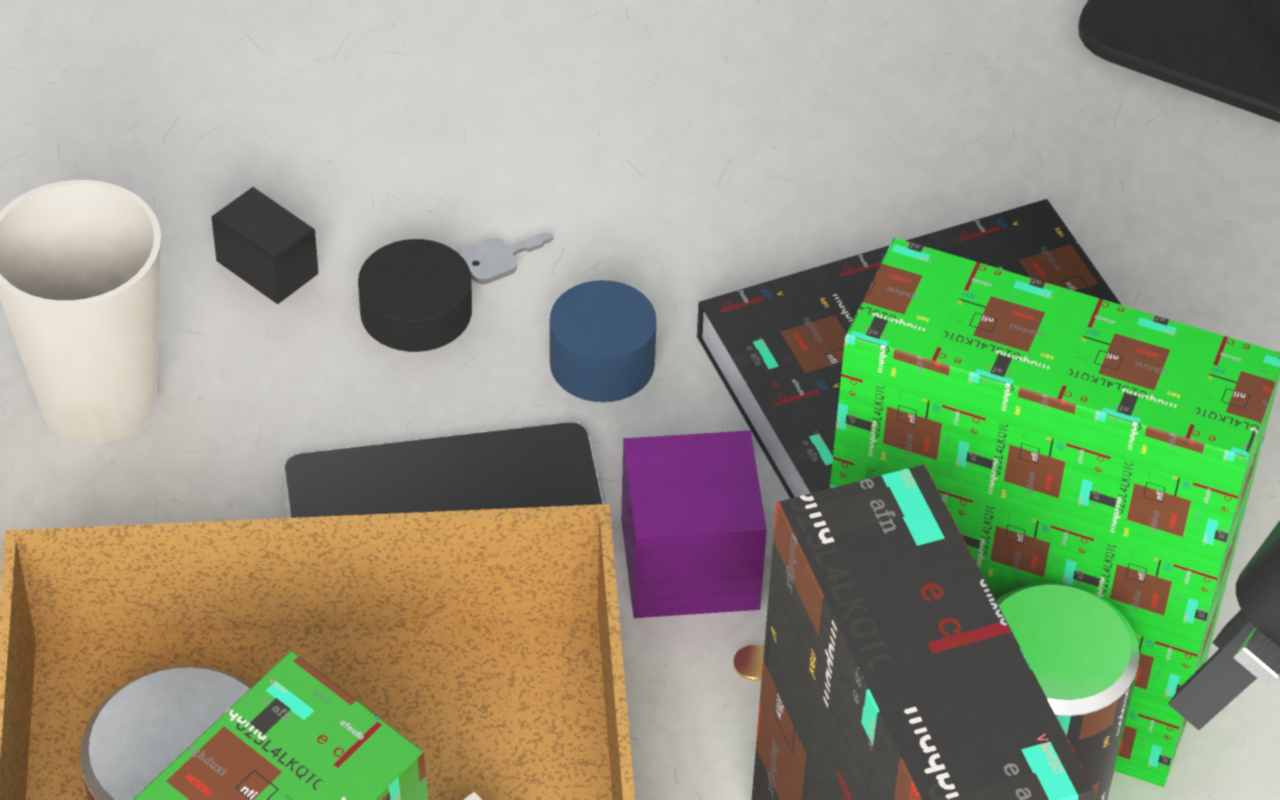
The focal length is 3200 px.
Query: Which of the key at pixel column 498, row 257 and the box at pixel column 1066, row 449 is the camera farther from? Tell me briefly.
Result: Probably the key.
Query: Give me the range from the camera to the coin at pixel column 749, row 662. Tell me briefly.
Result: Maybe 4.7 feet.
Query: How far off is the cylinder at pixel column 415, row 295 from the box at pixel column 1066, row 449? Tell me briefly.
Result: Estimated: 1.3 feet.
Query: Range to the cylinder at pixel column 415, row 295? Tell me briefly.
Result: About 5.0 feet from the camera.
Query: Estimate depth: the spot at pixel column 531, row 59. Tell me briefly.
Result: The depth is 5.5 feet.
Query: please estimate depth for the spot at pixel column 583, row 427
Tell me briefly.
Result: That's 4.9 feet.
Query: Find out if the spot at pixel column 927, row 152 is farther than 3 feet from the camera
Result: yep
